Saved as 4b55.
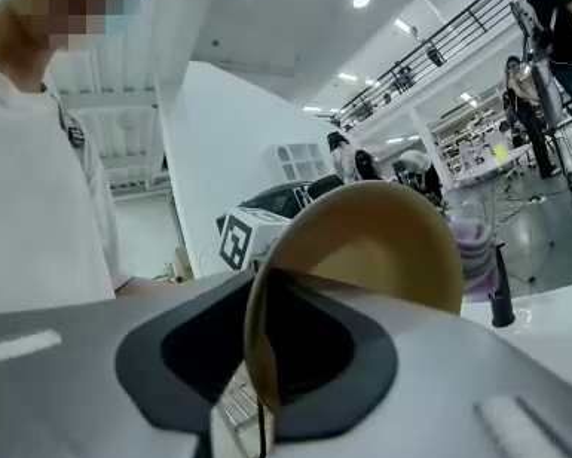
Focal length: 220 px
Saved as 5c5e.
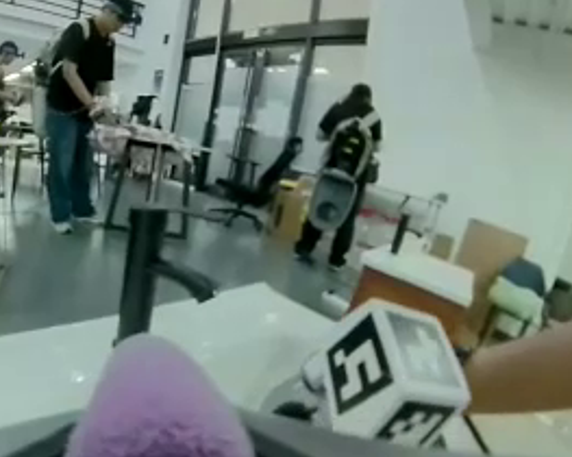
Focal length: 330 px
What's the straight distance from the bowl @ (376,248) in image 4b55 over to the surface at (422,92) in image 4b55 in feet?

around 19.5 feet

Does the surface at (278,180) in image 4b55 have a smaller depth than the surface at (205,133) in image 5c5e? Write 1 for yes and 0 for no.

1

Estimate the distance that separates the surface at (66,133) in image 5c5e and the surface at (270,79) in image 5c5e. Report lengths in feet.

around 11.6 feet

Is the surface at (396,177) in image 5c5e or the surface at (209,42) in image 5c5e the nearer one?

the surface at (396,177) in image 5c5e

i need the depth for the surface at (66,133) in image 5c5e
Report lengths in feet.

around 5.8 feet

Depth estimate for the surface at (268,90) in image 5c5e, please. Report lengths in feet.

around 15.7 feet

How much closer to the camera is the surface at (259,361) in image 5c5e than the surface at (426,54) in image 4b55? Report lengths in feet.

11.5 feet

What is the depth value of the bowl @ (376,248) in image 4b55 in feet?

around 0.5 feet

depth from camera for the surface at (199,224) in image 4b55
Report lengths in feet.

around 5.6 feet

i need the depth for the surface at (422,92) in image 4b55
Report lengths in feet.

around 13.7 feet

